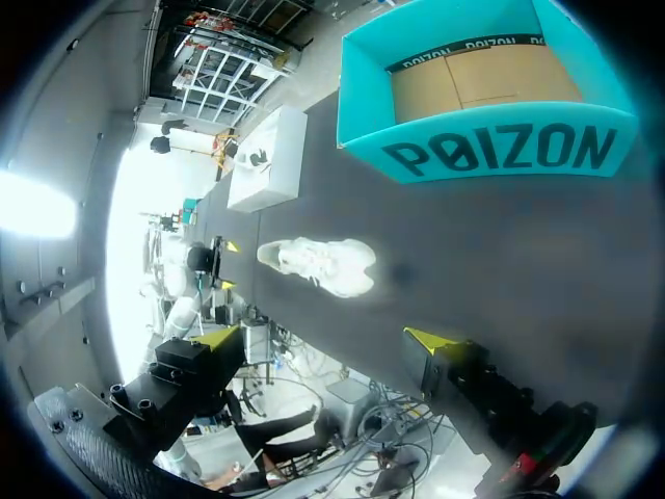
Prompt: Checking: how far is point column 240, row 103 from my camera right now?
A) 0.975 m B) 3.953 m C) 1.555 m D) 2.479 m
Response: B

Prompt: Estimate how far from the lens the teal box at pixel column 483, row 100 is.
A) 0.128 m B) 0.222 m C) 0.074 m
Response: B

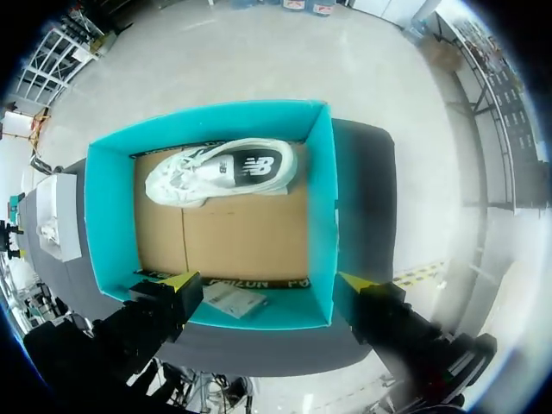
Prompt: Checking: how far is point column 267, row 297 from my camera right now?
A) 0.275 m B) 1.087 m C) 0.138 m D) 0.547 m
Response: A

Prompt: Estimate how far from the lens the white sneaker at pixel column 222, row 170 is.
A) 0.183 m B) 0.261 m
Response: B

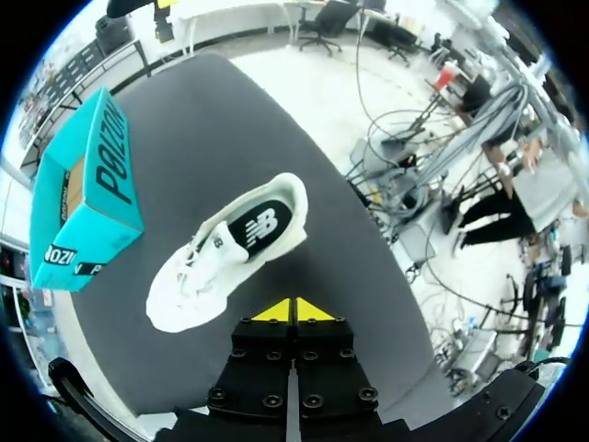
Prompt: Checking: how far is the dark insole at pixel column 259, row 226 from my camera right now?
A) 0.264 m B) 0.490 m
Response: A

Prompt: Estimate how far from the lens point column 314, row 70 is.
A) 0.903 m B) 1.641 m
Response: B

